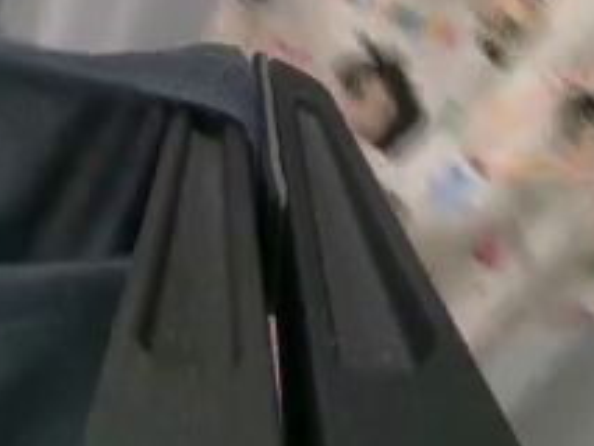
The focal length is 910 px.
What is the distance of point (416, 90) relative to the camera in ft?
1.597

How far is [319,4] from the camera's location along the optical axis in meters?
0.419

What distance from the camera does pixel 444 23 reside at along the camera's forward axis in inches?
18.48

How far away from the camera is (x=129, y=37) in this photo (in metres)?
1.510

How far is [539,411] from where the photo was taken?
128.1 centimetres

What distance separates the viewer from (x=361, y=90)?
0.468m

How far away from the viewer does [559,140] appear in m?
0.527
